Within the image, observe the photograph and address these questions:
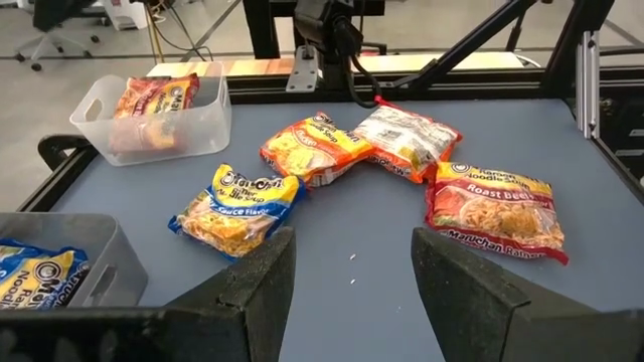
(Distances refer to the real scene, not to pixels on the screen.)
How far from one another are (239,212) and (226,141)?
18.3 cm

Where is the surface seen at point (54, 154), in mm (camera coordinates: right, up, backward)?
(-401, 44, -478)

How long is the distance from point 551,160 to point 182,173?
0.497 meters

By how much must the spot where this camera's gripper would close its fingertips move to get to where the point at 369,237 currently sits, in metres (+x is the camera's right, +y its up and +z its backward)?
(0.039, -0.039, -0.245)

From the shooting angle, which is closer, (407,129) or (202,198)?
(202,198)

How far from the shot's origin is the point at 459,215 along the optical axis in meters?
0.323

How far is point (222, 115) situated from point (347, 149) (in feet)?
0.623

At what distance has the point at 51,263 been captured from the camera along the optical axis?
31.4 centimetres

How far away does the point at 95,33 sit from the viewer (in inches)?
131.35

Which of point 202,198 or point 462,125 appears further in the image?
point 462,125

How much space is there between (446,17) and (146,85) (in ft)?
10.222

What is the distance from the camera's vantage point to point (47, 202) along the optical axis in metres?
0.416

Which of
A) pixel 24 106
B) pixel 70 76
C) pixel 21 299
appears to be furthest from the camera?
pixel 70 76

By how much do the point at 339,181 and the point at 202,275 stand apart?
0.194 metres

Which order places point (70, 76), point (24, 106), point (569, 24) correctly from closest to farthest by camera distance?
1. point (569, 24)
2. point (24, 106)
3. point (70, 76)

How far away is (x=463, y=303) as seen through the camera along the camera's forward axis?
73 mm

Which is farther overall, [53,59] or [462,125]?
[53,59]

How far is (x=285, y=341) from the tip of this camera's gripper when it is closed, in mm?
214

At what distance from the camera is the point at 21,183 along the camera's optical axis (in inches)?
68.20

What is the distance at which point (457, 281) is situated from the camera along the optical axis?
7.6 centimetres

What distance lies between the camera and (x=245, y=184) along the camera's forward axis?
1.244 ft

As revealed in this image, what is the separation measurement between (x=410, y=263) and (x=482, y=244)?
0.076 metres

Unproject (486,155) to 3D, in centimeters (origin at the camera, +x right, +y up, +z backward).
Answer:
(21.8, 3.9, -43.8)

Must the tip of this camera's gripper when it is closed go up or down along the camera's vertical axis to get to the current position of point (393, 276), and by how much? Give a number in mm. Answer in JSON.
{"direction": "down", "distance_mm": 71}

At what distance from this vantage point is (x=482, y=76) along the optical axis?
55.9 cm

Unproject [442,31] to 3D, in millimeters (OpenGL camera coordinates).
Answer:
(990, 1287, -2730)

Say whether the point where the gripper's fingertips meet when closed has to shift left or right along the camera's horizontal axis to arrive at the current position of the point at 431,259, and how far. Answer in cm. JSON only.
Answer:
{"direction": "right", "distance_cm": 1.9}
